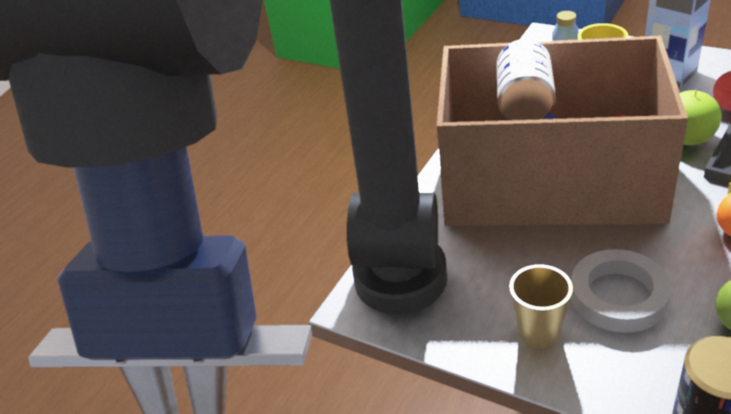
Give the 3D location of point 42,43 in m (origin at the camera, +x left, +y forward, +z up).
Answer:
(0.104, 0.252, 0.053)

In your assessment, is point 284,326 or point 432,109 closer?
point 284,326

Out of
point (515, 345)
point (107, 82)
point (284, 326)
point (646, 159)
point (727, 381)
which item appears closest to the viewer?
point (107, 82)

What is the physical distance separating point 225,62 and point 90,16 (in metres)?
0.048

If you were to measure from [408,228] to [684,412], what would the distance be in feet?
1.149

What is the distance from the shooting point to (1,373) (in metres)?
2.034

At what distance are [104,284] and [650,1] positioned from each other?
112.4 centimetres

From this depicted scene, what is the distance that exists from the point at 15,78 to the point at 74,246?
89.17 inches

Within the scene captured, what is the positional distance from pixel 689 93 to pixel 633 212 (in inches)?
9.04

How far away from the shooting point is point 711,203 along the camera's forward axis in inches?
41.84

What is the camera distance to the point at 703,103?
3.665 ft

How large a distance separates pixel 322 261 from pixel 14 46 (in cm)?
196.2

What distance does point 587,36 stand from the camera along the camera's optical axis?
49.22 inches

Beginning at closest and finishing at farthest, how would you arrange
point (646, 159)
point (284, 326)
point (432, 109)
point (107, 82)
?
1. point (107, 82)
2. point (284, 326)
3. point (646, 159)
4. point (432, 109)

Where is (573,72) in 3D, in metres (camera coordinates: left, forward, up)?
(-0.301, 1.130, 0.194)

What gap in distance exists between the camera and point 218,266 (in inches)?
12.17

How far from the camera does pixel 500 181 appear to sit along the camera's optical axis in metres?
1.031

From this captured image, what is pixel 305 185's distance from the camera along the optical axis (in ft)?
8.146

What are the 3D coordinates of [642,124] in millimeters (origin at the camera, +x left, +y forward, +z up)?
(-336, 948, 100)

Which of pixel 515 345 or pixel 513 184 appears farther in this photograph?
pixel 513 184

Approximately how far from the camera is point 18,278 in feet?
7.583

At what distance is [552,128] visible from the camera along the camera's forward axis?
96.7cm

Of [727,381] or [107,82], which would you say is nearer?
[107,82]
